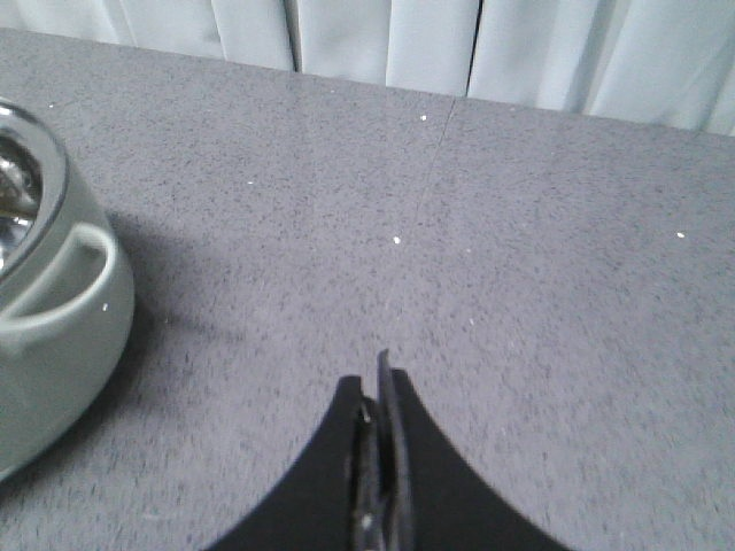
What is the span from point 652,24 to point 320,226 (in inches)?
13.84

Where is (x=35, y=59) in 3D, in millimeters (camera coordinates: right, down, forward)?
(-383, -237, 664)

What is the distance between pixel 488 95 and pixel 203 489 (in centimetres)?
48.0

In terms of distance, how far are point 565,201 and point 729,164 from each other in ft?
0.578

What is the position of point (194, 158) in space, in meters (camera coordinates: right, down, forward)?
(-0.162, -0.099, 0.543)

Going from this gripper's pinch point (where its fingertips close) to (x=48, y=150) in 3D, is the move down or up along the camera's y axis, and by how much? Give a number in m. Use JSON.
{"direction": "up", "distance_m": 0.093}

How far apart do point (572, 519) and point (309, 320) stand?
208 millimetres

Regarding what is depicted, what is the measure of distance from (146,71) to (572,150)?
47.5 centimetres

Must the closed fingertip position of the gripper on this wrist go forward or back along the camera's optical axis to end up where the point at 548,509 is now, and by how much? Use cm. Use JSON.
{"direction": "forward", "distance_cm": 20.6}

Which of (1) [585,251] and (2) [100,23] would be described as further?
(2) [100,23]

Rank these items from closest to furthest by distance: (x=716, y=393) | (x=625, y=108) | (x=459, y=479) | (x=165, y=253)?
(x=459, y=479) → (x=716, y=393) → (x=165, y=253) → (x=625, y=108)

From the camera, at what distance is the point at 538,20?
547 millimetres

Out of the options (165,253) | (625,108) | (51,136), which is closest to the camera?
(51,136)

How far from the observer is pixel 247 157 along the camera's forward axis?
54.5cm

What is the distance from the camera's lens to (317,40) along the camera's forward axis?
2.054ft

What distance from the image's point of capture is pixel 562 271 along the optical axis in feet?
1.468

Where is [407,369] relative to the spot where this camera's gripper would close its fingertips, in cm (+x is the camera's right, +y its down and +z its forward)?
(2.6, 4.1, 26.8)

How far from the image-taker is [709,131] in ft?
1.895

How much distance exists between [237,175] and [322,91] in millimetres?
165

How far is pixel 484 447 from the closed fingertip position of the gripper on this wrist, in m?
0.254

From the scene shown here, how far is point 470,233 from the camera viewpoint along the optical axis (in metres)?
0.476

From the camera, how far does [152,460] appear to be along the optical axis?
339mm

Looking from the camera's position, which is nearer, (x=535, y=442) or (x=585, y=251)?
(x=535, y=442)

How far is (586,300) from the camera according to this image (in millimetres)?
427

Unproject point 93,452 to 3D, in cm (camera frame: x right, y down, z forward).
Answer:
(-16.2, 11.4, 34.3)

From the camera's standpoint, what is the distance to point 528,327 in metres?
0.409

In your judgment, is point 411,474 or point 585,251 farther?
point 585,251
